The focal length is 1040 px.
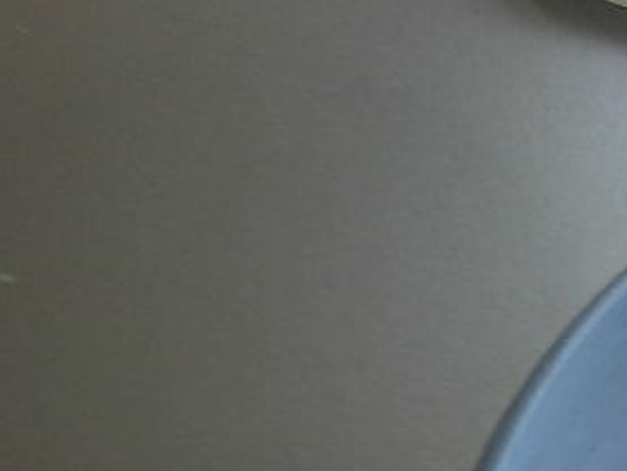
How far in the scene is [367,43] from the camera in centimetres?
27.9

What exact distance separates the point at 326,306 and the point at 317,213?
0.02 meters

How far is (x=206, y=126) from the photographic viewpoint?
248 mm

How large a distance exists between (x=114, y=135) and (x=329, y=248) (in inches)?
2.39

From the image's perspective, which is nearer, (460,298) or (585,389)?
(585,389)

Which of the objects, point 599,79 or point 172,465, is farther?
point 599,79

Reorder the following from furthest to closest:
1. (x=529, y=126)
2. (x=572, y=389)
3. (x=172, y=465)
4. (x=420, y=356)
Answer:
(x=529, y=126) → (x=420, y=356) → (x=172, y=465) → (x=572, y=389)

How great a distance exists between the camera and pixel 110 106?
23.6 cm

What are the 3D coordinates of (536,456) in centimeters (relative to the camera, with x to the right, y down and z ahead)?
(3.7, 3.6, 16.8)

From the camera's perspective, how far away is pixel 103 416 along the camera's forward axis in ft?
0.73

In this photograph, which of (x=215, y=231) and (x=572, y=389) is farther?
(x=215, y=231)

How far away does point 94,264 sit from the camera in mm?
228

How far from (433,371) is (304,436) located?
44 millimetres

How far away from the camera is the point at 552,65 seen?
31.5 cm

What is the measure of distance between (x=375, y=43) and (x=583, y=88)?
0.08m

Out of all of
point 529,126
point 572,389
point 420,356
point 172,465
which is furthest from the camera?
point 529,126

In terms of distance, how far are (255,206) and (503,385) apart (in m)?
0.09

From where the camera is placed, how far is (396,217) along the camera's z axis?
27.4 centimetres

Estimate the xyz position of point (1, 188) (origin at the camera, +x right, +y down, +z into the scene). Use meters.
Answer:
(-0.066, -0.010, 0.220)

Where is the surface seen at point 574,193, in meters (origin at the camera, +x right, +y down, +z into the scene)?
(0.078, -0.013, 0.312)

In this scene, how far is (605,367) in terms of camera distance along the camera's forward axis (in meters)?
0.18

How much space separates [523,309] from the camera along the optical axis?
29.3cm
